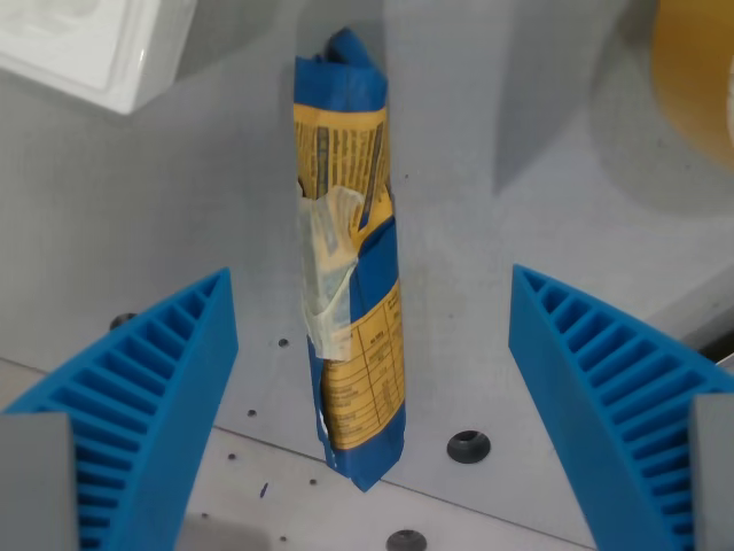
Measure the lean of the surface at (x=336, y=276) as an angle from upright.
68 deg.
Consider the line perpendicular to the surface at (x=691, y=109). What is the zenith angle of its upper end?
90 deg.
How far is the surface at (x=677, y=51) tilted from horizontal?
89 deg.
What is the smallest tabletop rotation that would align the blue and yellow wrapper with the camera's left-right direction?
86 deg.
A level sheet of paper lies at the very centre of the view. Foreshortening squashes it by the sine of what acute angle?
62 deg.
